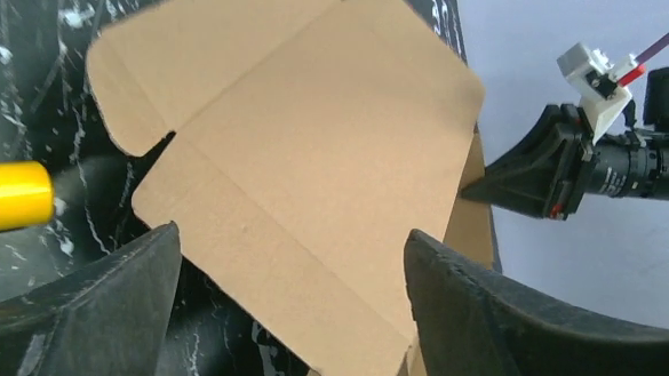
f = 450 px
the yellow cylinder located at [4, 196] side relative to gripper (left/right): left
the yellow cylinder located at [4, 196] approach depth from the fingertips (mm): 38
